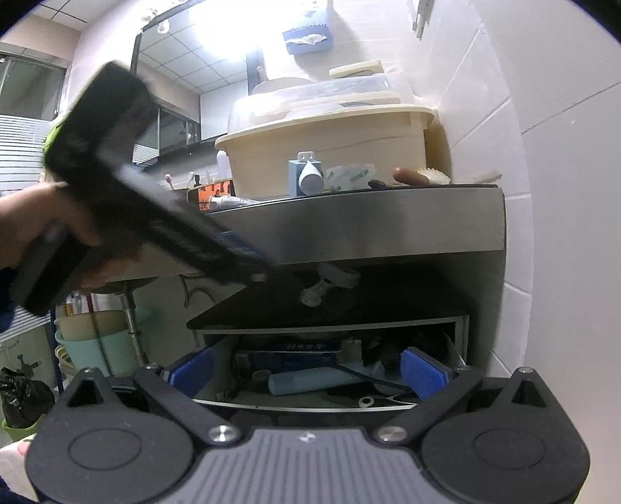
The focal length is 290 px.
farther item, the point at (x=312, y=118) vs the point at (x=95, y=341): The point at (x=95, y=341).
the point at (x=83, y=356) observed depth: 610 mm.
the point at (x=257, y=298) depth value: 576 mm.
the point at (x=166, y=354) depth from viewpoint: 891 mm.
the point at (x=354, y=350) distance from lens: 472 mm.
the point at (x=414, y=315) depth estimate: 397 mm.
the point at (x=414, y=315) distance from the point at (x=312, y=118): 371 mm.
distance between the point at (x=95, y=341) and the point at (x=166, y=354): 303 mm.
